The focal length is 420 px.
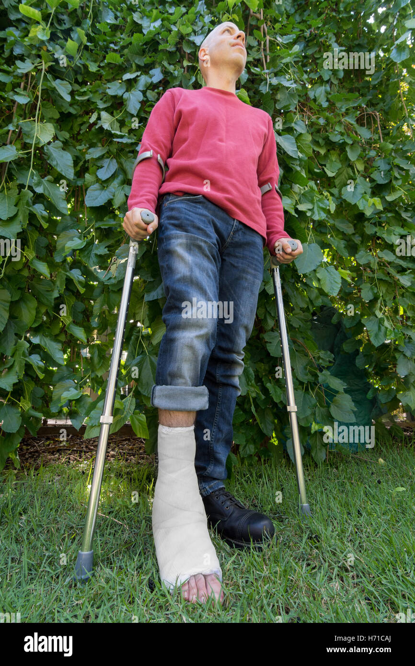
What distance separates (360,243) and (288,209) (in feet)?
1.68

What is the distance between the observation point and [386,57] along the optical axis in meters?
1.85

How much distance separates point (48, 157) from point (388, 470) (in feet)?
5.85

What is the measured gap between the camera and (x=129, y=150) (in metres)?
1.52

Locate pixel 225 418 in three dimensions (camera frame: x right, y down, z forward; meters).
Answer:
(0.06, 0.27, 1.32)

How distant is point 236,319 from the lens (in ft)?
4.24

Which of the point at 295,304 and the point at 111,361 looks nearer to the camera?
the point at 111,361

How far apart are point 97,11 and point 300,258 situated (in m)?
1.16

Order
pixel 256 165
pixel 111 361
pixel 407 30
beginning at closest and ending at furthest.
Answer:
pixel 111 361, pixel 256 165, pixel 407 30

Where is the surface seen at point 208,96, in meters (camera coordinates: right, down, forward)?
(0.00, -0.76, 1.34)

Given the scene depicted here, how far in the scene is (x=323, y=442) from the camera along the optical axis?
177 centimetres

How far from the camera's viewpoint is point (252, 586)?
0.94 meters

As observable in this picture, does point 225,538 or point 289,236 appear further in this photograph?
point 289,236

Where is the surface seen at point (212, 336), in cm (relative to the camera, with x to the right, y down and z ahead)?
(1, 1, 115)

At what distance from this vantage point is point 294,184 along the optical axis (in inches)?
62.9

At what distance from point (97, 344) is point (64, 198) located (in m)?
0.53

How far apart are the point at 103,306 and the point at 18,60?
941mm

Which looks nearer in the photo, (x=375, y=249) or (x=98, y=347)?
(x=98, y=347)

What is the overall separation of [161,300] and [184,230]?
1.13ft

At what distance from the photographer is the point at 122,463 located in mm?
1778

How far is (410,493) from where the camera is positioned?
1.45 metres

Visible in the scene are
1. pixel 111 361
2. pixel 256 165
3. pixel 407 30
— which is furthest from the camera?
pixel 407 30

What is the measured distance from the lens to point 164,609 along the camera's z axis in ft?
2.84
